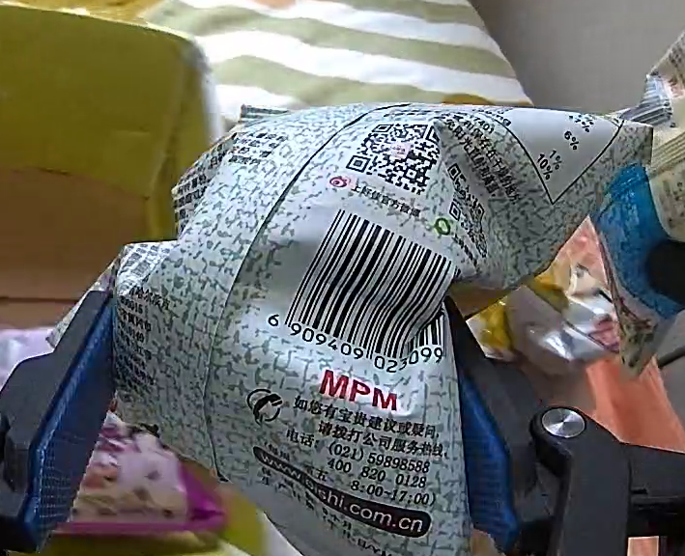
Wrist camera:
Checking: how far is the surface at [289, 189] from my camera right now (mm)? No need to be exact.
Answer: 103
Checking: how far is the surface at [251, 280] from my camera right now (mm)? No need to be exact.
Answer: 100
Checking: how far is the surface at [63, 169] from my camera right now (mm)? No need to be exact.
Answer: 407
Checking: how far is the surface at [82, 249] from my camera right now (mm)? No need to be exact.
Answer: 392
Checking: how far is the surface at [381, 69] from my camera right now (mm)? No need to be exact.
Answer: 1000
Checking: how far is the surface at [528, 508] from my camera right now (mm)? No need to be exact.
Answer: 76
